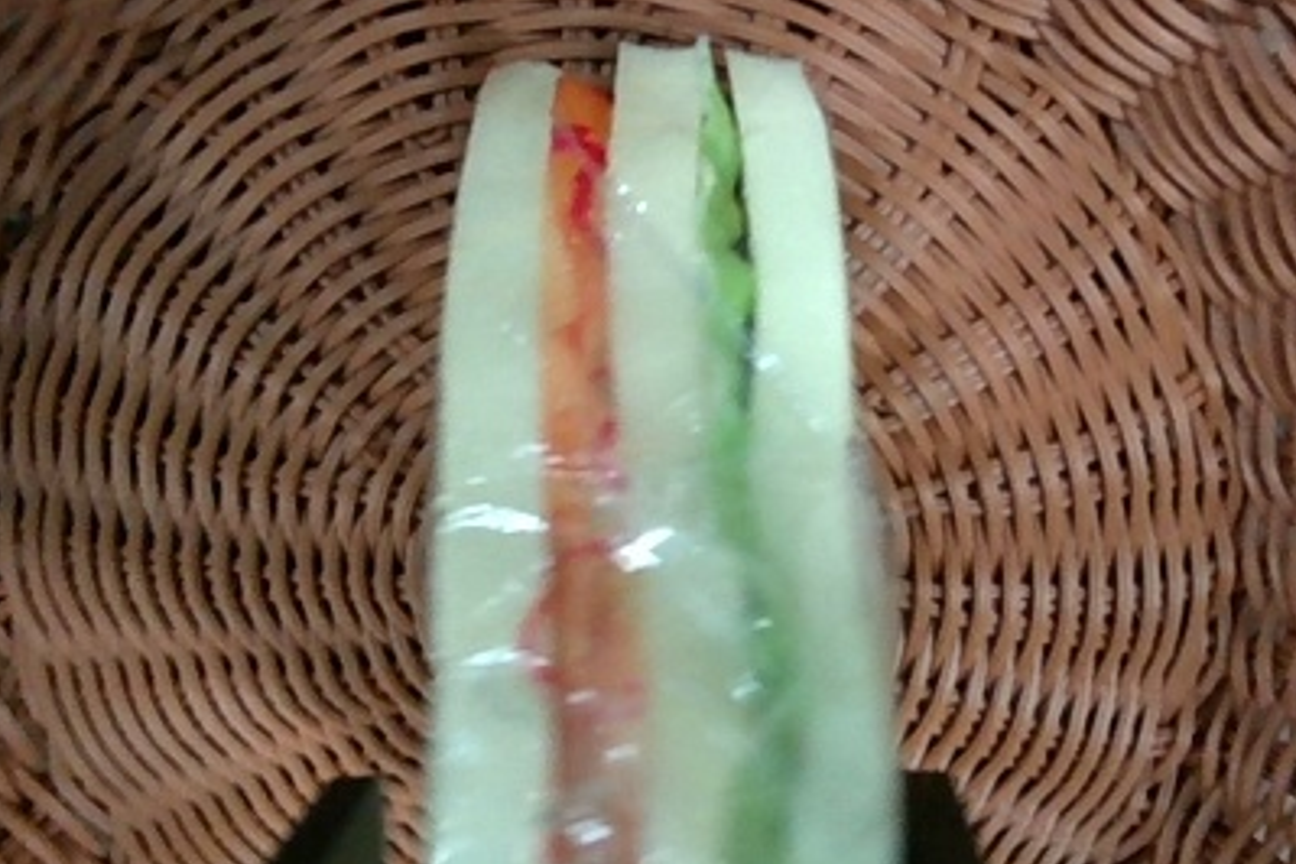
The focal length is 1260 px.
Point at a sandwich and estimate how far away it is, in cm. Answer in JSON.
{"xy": [664, 764], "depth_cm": 13.4}
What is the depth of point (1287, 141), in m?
0.171
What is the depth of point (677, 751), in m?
0.134
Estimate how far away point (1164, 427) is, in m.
0.208
